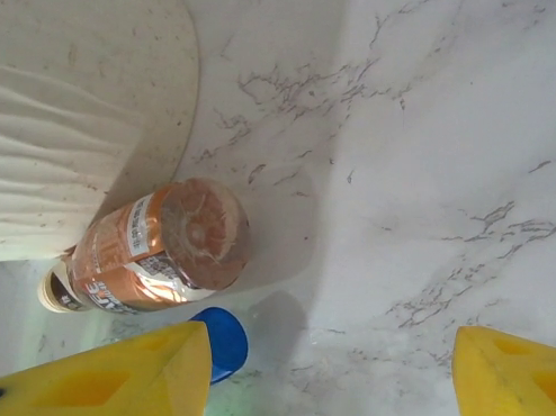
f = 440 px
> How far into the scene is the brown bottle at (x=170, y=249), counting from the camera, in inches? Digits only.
7.5
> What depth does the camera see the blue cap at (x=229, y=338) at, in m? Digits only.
0.207
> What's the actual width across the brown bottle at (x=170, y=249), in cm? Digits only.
5.2
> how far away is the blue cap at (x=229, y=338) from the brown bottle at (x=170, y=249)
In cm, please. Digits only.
5.3
